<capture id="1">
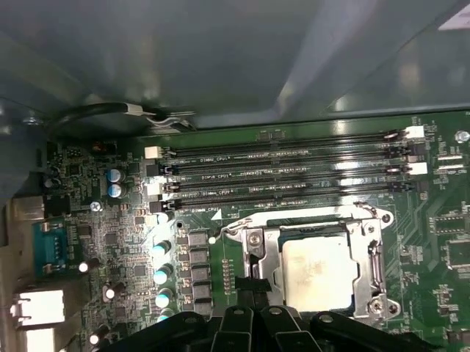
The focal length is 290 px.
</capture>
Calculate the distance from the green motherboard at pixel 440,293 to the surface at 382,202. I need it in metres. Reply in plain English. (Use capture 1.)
Measured point to point, the green motherboard at pixel 440,293 and the surface at 382,202 are 0.068 metres apart.

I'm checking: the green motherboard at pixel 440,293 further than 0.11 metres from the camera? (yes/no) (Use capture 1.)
Yes

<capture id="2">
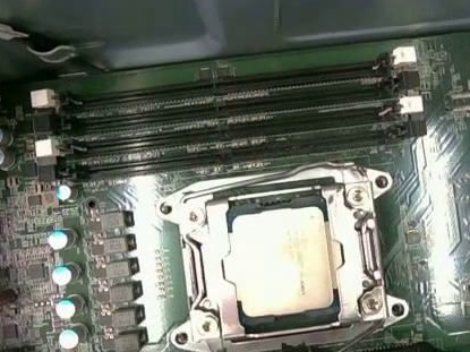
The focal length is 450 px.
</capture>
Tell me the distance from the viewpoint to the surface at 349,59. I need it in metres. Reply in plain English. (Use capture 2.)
The distance between the lens and the surface at 349,59 is 0.197 metres.

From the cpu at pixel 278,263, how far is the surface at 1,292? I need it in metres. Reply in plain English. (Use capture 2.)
As the crow flies, the cpu at pixel 278,263 to the surface at 1,292 is 0.118 metres.

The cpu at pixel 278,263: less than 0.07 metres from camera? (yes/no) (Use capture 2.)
No

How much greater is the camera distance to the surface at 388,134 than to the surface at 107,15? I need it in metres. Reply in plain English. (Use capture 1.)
The range offset of the surface at 388,134 beyond the surface at 107,15 is 0.108 metres.

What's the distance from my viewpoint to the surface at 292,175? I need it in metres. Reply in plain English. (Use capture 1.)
Seen from the camera, the surface at 292,175 lies at a depth of 0.179 metres.

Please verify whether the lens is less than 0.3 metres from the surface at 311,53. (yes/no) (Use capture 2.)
Yes

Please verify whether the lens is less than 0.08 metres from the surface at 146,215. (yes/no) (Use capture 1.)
No

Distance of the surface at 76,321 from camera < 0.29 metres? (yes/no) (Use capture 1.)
Yes

